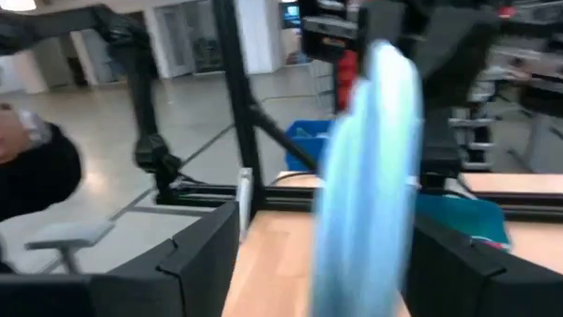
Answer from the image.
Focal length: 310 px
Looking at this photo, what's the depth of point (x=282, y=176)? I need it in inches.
32.0 inches
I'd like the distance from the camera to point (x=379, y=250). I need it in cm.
7.1 centimeters
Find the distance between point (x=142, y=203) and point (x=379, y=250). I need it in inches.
110.3 inches
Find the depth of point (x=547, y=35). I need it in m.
0.149 meters
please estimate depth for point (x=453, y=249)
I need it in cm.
6.7 centimeters
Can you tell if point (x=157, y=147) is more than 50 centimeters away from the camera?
yes
